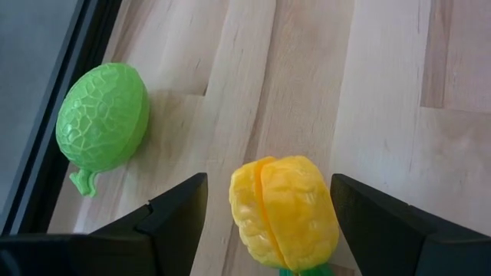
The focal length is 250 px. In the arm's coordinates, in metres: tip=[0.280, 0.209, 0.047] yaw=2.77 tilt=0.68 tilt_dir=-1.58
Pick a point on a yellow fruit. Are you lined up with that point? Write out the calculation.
Yellow fruit: at (284, 211)
Spot straight below the gripper: (271, 184)
Gap right in the image ~ 0.006 m
Gap up in the image ~ -0.012 m
Image right, in the arm's axes = (cos(yaw), sin(yaw)) = (cos(2.77), sin(2.77)) = (-0.932, 0.363)
Image up, in the arm's axes = (-sin(yaw), cos(yaw)) = (-0.363, -0.932)
Move = gap right * image right + gap up * image up = 0.006 * (-0.932, 0.363) + (-0.012) * (-0.363, -0.932) = (-0.001, 0.013) m
Goal = tip + move = (0.280, 0.209) + (-0.001, 0.013) = (0.279, 0.222) m
Length of the move = sqrt((-0.001)**2 + 0.013**2) = 0.013 m
Lined up (within 0.02 m)? 0.013 < 0.02, so yes
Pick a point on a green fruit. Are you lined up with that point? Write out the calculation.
Green fruit: at (102, 117)
Spot straight below the gripper: (271, 184)
Gap right in the image ~ -0.092 m
Gap up in the image ~ 0.038 m
Image right, in the arm's axes = (cos(yaw), sin(yaw)) = (cos(2.77), sin(2.77)) = (-0.932, 0.363)
Image up, in the arm's axes = (-sin(yaw), cos(yaw)) = (-0.363, -0.932)
Move = gap right * image right + gap up * image up = -0.092 * (-0.932, 0.363) + 0.038 * (-0.363, -0.932) = (0.072, -0.069) m
Goal = tip + move = (0.280, 0.209) + (0.072, -0.069) = (0.352, 0.140) m
Length of the move = sqrt(0.072**2 + (-0.069)**2) = 0.100 m
Lined up (within 0.02 m)? 0.100 >= 0.02, so no
